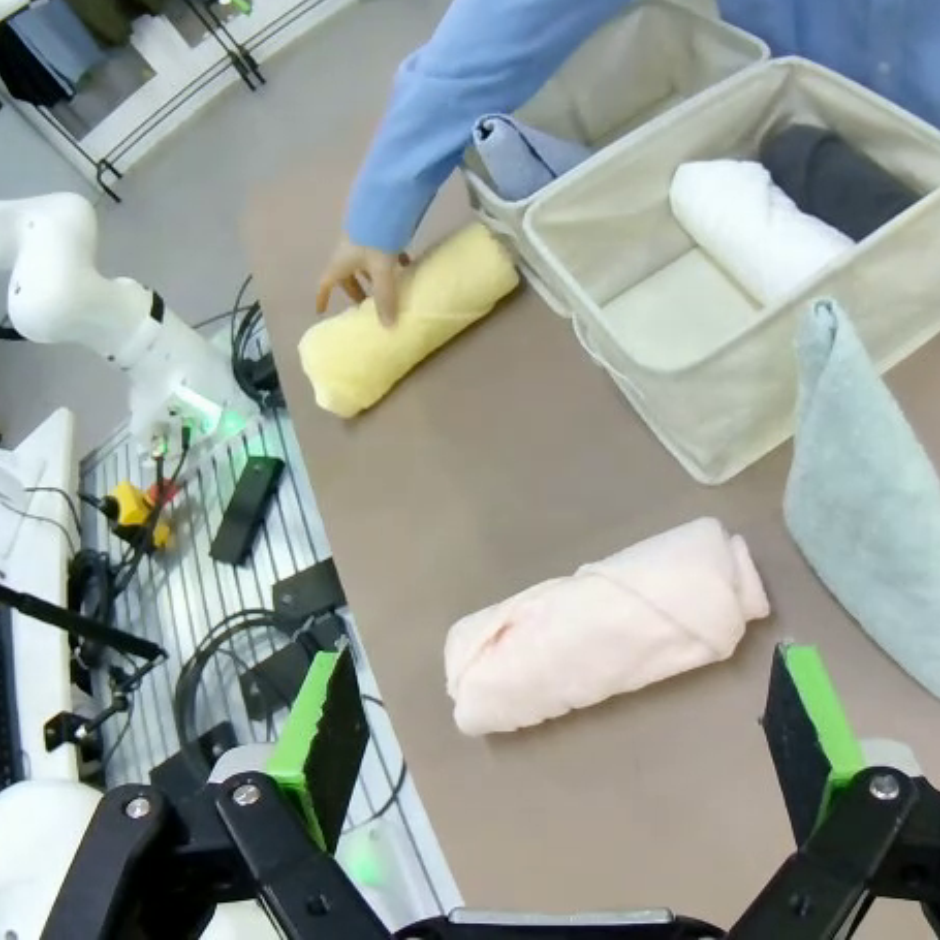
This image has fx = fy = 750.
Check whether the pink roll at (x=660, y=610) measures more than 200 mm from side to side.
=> no
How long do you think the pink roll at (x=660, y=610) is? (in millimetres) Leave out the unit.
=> 213
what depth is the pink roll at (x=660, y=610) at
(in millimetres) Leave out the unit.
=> 444
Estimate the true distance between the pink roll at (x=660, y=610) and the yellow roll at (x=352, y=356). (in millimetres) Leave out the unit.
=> 386
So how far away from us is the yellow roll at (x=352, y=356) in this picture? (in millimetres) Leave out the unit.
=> 672
